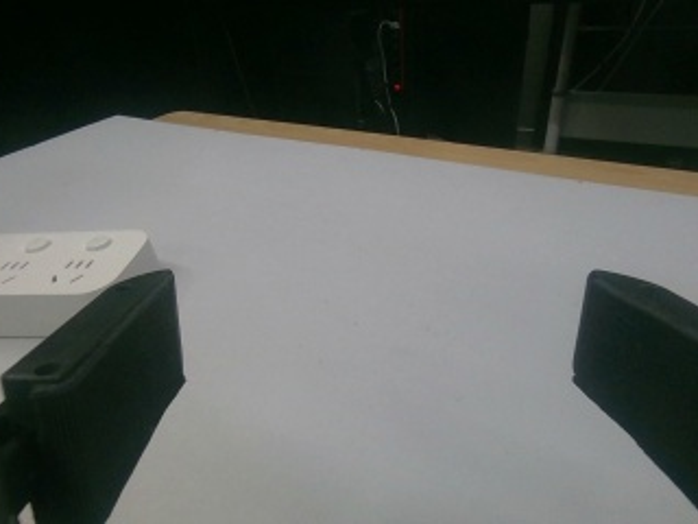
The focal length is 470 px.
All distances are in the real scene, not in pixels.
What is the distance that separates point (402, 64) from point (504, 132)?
0.489m

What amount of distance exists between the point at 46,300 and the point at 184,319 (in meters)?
0.071

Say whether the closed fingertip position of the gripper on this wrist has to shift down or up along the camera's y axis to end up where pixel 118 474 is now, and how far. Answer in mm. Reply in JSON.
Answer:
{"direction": "down", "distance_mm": 23}

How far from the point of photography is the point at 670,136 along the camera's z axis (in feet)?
5.307

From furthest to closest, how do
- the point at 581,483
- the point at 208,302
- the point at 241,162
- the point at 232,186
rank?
the point at 241,162, the point at 232,186, the point at 208,302, the point at 581,483

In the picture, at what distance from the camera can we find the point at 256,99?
1.615m

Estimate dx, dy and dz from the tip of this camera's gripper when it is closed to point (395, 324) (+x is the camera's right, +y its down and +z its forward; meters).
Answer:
(0.022, 0.025, 0.145)

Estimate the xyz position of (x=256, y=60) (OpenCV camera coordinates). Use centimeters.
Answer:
(-30.9, -66.9, 155.3)

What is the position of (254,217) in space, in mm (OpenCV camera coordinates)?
(-75, -35, 367)

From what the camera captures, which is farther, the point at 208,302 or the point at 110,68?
the point at 110,68

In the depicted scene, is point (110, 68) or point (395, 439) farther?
point (110, 68)

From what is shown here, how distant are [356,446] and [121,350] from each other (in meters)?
0.144

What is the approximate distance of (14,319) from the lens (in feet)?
0.814

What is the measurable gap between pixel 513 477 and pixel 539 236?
18.9 centimetres

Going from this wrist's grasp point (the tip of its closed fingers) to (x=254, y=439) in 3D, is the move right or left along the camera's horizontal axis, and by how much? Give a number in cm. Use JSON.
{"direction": "left", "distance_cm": 4.3}

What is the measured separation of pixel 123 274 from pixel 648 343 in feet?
0.800

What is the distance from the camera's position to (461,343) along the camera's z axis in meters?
0.244

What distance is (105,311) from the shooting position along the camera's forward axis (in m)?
0.076

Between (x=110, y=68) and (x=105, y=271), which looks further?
(x=110, y=68)

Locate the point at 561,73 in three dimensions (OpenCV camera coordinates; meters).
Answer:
(0.712, -0.635, 1.626)

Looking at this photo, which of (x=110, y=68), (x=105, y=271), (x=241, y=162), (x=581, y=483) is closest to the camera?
(x=581, y=483)

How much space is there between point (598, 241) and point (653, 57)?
174.1 centimetres

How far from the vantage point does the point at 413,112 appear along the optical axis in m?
1.952

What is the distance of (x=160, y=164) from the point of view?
18.58 inches

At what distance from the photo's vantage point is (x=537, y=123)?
172.8 cm

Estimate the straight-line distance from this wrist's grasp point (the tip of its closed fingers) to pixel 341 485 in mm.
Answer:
103

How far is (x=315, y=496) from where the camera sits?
0.177 m
